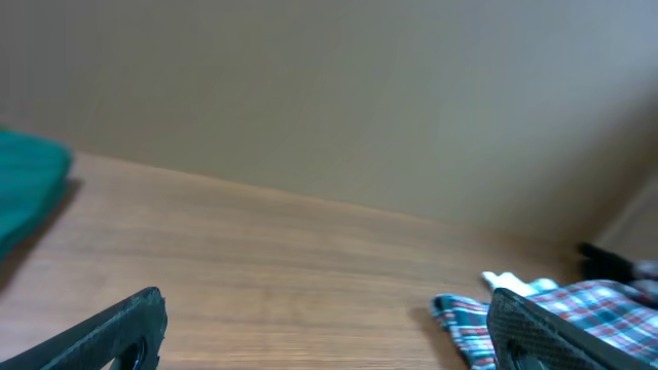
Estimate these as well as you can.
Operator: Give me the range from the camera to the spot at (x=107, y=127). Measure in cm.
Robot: 53.7
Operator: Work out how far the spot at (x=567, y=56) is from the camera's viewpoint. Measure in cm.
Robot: 65.3
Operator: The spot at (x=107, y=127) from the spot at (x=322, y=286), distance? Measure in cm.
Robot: 43.0
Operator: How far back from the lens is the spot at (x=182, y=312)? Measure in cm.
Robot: 32.4
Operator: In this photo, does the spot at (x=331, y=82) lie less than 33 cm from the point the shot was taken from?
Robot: No.
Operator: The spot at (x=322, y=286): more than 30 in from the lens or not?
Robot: No.
